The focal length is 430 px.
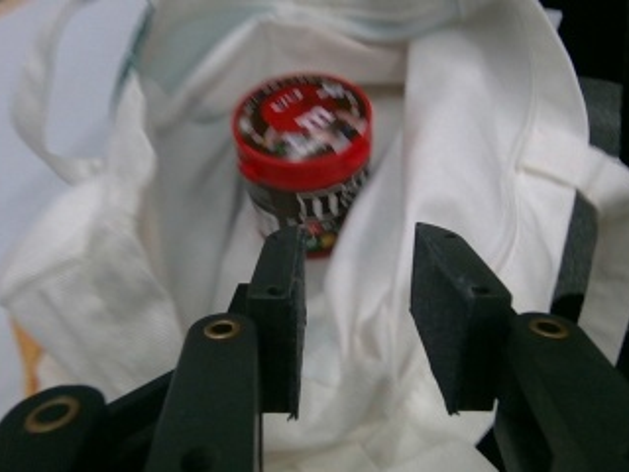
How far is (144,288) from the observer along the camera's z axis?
13.5 centimetres

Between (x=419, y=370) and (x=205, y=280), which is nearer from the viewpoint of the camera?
(x=419, y=370)

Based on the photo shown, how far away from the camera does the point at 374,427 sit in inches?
5.96

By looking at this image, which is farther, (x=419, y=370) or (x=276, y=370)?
(x=419, y=370)

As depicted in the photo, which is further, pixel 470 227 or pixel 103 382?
pixel 470 227

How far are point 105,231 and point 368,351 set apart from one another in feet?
0.329

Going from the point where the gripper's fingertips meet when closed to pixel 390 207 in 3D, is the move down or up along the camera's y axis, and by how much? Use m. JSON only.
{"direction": "up", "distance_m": 0.020}

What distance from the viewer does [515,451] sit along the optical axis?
0.218 ft

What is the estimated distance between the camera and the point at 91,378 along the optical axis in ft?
0.442

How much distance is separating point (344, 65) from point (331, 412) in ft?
0.691

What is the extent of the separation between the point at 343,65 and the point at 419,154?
0.118m

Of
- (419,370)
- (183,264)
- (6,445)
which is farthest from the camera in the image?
(183,264)

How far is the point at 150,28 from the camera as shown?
0.250 meters

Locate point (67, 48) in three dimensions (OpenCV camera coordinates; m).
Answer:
(-0.219, -0.167, 0.377)

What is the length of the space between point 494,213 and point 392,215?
43mm

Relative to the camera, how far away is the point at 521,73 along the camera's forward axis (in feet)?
0.722

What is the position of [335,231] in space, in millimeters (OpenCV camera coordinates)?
(10, -2, 216)

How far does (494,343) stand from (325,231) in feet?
0.467

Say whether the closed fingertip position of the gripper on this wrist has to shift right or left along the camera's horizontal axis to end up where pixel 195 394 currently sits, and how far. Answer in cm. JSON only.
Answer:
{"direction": "left", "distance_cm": 2.6}

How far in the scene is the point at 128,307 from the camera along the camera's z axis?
13.4cm

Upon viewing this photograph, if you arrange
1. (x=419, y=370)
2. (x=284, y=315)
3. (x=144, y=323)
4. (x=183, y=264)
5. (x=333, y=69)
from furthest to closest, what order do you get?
(x=333, y=69), (x=183, y=264), (x=419, y=370), (x=144, y=323), (x=284, y=315)

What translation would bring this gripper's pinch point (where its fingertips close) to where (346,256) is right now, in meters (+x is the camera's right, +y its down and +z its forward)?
(0.004, 0.001, 0.071)

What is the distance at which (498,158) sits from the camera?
0.661ft

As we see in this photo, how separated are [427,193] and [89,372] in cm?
13.7

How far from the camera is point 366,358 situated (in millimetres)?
152

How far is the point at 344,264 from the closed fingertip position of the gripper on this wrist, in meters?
0.069

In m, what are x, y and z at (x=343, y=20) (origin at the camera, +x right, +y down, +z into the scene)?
(0.017, -0.130, 0.258)
